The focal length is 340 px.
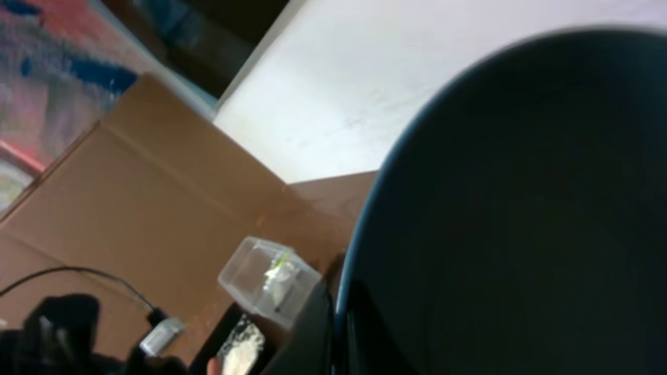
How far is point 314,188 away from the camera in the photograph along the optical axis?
1.057 m

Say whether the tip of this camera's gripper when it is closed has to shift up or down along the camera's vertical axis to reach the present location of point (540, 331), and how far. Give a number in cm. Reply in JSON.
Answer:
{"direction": "down", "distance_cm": 2.2}

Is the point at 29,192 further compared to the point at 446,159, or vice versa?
the point at 29,192

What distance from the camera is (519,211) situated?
5.26 inches

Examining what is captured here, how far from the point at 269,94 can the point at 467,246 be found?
73.1cm

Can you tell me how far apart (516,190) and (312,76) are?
0.558 m

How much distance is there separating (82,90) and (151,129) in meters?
0.209

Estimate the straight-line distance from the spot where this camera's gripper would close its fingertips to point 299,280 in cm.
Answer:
54.9

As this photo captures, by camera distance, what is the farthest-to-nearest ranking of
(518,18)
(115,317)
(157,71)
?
(157,71), (115,317), (518,18)

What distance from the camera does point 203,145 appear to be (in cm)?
114.9

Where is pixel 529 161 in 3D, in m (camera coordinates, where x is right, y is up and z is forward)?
(0.080, 0.010, 0.134)

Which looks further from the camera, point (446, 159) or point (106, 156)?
point (106, 156)

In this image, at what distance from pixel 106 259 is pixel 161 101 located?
1.682ft

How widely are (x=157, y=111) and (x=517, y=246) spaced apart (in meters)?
1.167

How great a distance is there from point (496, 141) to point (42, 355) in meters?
0.531

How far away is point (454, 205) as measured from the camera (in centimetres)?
12.9

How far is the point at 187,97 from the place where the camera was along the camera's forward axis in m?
1.135

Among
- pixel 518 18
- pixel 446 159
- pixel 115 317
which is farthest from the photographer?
pixel 115 317

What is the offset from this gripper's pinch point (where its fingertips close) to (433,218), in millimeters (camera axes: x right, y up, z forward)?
(39, 23, 32)

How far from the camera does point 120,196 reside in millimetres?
1003

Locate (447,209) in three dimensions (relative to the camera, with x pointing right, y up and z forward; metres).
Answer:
(0.045, -0.009, 0.129)

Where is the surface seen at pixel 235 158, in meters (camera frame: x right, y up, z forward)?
(-0.339, 0.096, 1.204)

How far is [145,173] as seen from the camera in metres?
1.042

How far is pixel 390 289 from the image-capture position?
11.6cm

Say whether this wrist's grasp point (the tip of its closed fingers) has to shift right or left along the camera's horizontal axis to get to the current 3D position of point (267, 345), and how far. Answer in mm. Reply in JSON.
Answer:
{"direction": "left", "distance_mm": 124}

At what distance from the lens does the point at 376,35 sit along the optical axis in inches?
18.62
